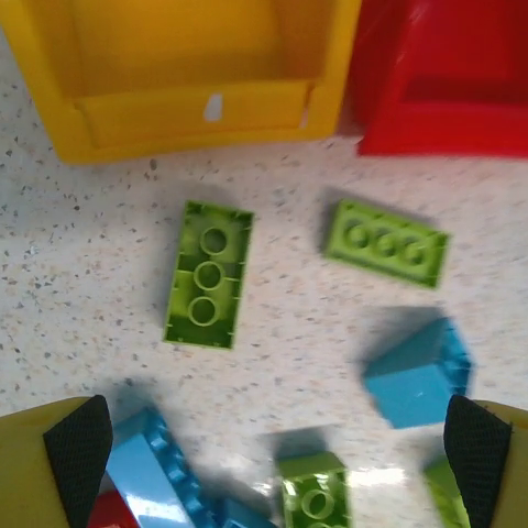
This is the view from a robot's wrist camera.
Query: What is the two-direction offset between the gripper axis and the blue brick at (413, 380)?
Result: 6.4cm right and 6.9cm down
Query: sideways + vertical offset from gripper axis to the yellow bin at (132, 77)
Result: 7.1cm left and 5.9cm up
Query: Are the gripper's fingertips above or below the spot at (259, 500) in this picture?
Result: above
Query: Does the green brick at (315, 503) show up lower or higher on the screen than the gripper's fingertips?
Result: lower
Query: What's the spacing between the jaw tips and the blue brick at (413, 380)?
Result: 12.9cm
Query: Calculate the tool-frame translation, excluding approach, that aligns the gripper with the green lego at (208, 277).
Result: 3.2cm left and 2.1cm down
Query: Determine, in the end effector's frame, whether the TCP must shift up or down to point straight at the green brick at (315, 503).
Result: down
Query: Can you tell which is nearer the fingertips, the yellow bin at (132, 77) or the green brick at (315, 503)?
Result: the green brick
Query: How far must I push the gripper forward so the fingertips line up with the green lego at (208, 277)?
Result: 10.2cm
